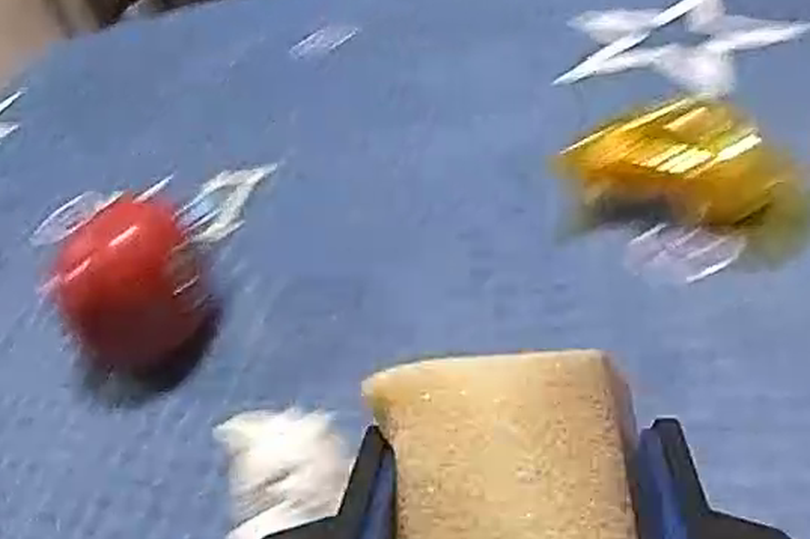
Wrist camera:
In a right-to-left scan of the image, is the yellow wrapper met before or after the midpoint?

Before

If the camera pans steadily, which direction, left or right, keeps the yellow wrapper in view the longest?

Right

